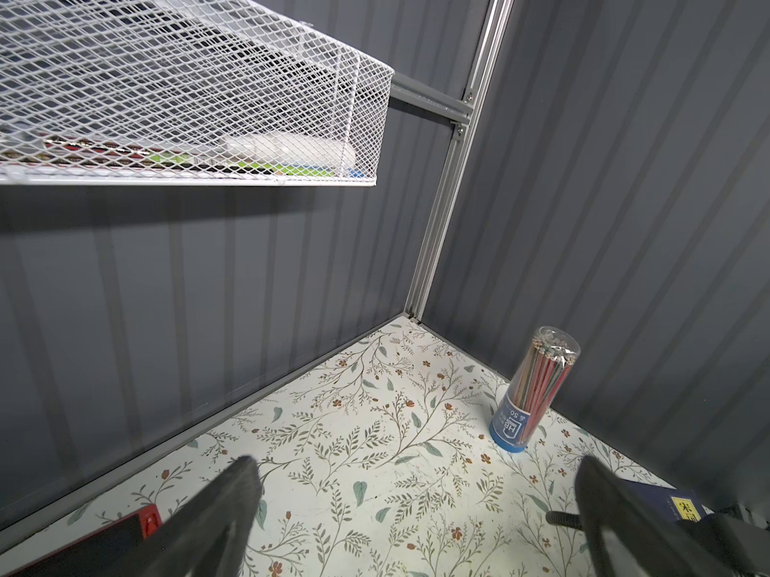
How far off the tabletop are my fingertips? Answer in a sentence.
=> The tool tip's height over the tabletop is 13.1 inches.
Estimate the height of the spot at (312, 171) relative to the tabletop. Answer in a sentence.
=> The spot at (312, 171) is 13.9 inches above the tabletop.
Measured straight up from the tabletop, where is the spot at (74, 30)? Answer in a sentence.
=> The spot at (74, 30) is 15.9 inches above the tabletop.
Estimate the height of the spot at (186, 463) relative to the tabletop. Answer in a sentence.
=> Relative to the tabletop, the height of the spot at (186, 463) is 0.0 inches.
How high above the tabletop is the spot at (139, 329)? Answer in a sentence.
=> Relative to the tabletop, the height of the spot at (139, 329) is 6.0 inches.
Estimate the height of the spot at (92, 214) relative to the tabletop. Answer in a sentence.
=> The spot at (92, 214) is 10.9 inches above the tabletop.
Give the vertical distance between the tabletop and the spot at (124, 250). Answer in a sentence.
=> Measured up from the tabletop, the spot at (124, 250) is at 9.5 inches.
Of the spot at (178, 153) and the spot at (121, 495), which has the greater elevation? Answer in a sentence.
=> The one that's higher is the spot at (178, 153).
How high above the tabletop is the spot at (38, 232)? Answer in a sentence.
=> The spot at (38, 232) is 10.4 inches above the tabletop.
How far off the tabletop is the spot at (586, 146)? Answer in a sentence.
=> The spot at (586, 146) is 17.7 inches above the tabletop.
